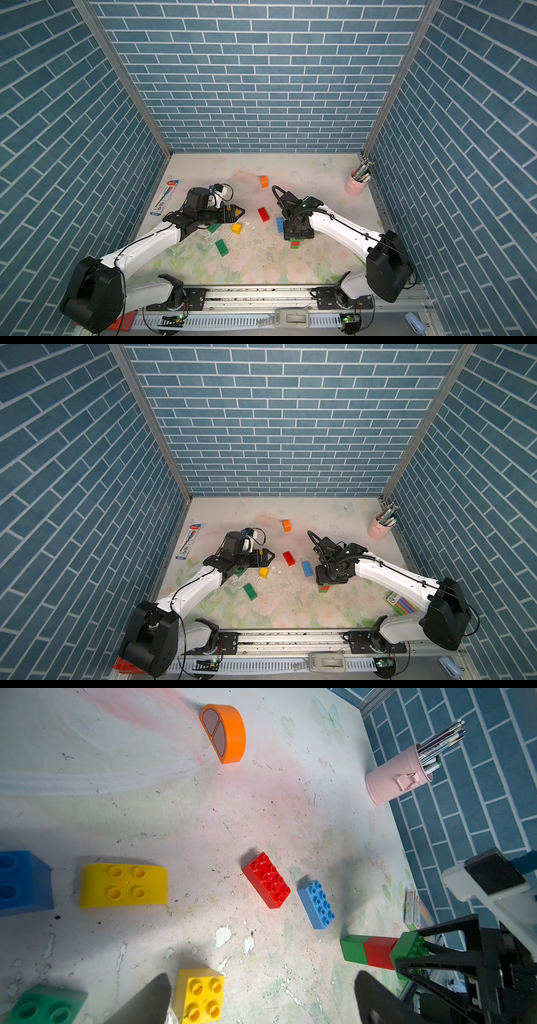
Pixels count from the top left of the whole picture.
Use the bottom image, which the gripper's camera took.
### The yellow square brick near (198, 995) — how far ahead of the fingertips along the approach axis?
Approx. 3 centimeters.

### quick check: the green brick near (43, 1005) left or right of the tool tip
Left.

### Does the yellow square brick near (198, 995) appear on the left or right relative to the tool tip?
Left.

